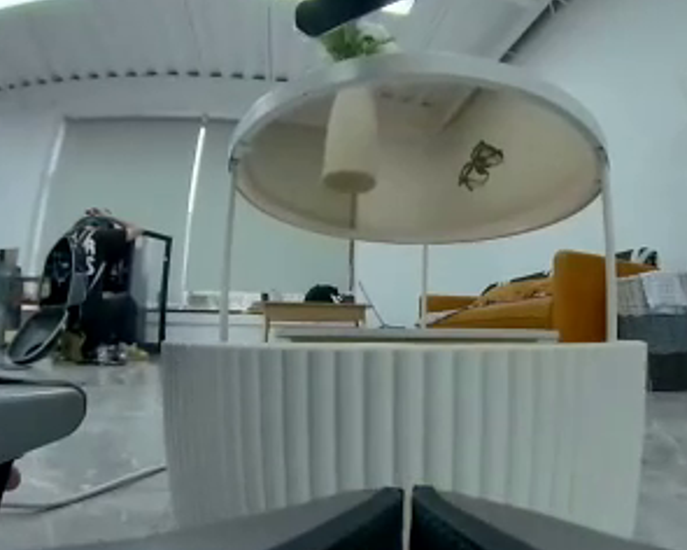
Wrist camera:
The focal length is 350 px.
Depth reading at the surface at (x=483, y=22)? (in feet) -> The surface at (x=483, y=22) sits about 8.9 feet away.
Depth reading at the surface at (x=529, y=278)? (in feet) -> The surface at (x=529, y=278) sits about 7.6 feet away.
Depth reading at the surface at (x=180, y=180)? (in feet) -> The surface at (x=180, y=180) sits about 12.8 feet away.
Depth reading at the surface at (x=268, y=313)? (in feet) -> The surface at (x=268, y=313) sits about 9.4 feet away.
